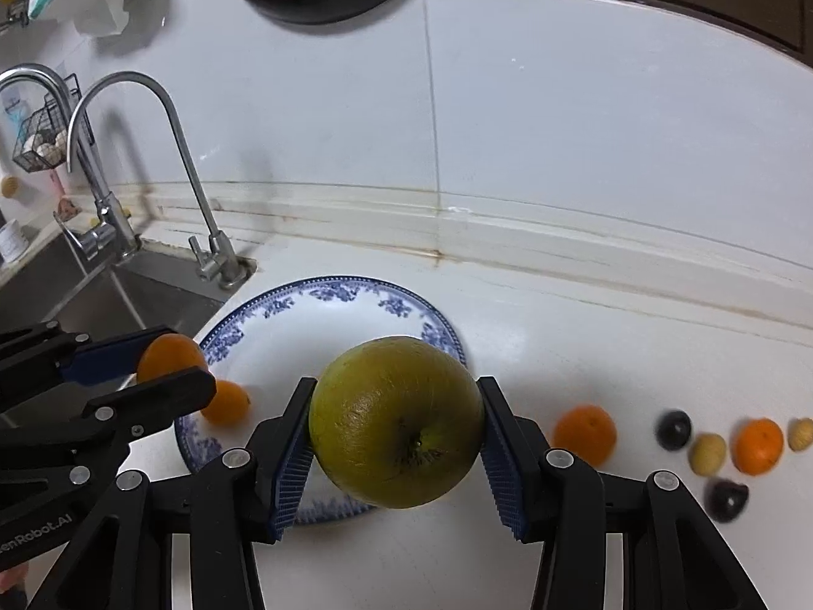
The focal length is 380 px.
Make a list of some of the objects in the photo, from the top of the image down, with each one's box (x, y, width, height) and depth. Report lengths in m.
1. metal faucet: [66, 71, 179, 217], 0.386 m
2. blue and white plate: [175, 276, 291, 248], 0.309 m
3. black round fruit: [656, 410, 36, 41], 0.181 m

